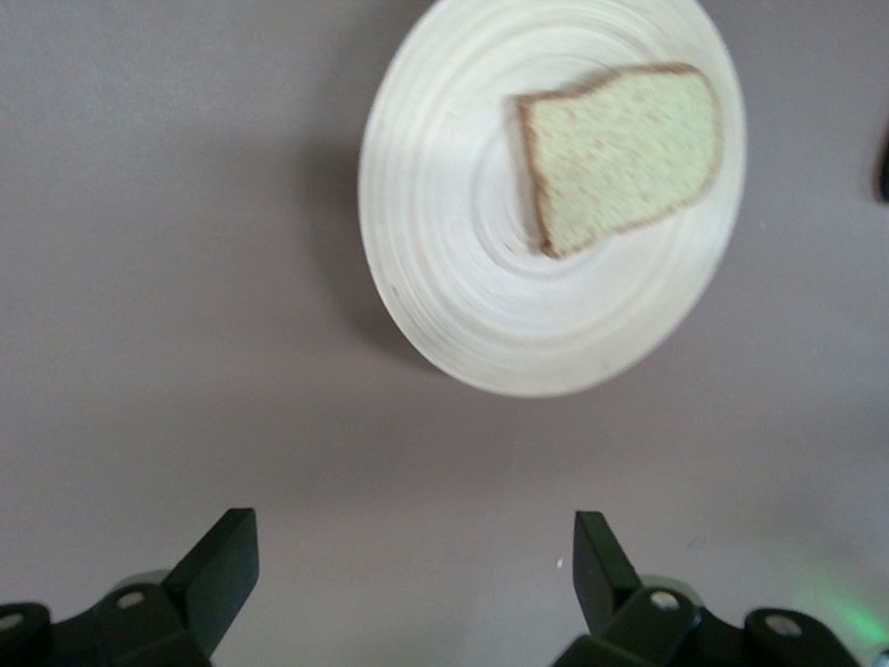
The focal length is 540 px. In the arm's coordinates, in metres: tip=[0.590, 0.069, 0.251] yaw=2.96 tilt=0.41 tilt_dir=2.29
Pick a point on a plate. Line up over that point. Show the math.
Plate: pixel (514, 320)
Where the gripper would land: (319, 315)
Error right in the picture ≈ 0.151 m
Error up in the picture ≈ -0.017 m
Picture right, in the arm's axes = (cos(yaw), sin(yaw)) = (cos(2.96), sin(2.96)) = (-0.984, 0.181)
Picture up, in the arm's axes = (-sin(yaw), cos(yaw)) = (-0.181, -0.984)
Move = error right · picture right + error up · picture up = 0.151 · (-0.984, 0.181) + (-0.017) · (-0.181, -0.984) = (-0.146, 0.044) m
Target = tip + move = (0.590, 0.069) + (-0.146, 0.044) = (0.444, 0.113) m
Distance to move = √((-0.146)² + 0.044²) = 0.152 m
Lined up to begin with (within 0.02 m)? 0.152 ≥ 0.02, so no
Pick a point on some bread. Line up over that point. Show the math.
Bread: pixel (625, 152)
Where the gripper would land: (319, 315)
Error right in the picture ≈ 0.227 m
Error up in the picture ≈ 0.110 m
Picture right, in the arm's axes = (cos(yaw), sin(yaw)) = (cos(2.96), sin(2.96)) = (-0.984, 0.181)
Picture up, in the arm's axes = (-sin(yaw), cos(yaw)) = (-0.181, -0.984)
Move = error right · picture right + error up · picture up = 0.227 · (-0.984, 0.181) + 0.110 · (-0.181, -0.984) = (-0.243, -0.067) m
Target = tip + move = (0.590, 0.069) + (-0.243, -0.067) = (0.347, 0.002) m
Distance to move = √((-0.243)² + (-0.067)²) = 0.252 m
Lined up to begin with (within 0.02 m)? 0.252 ≥ 0.02, so no
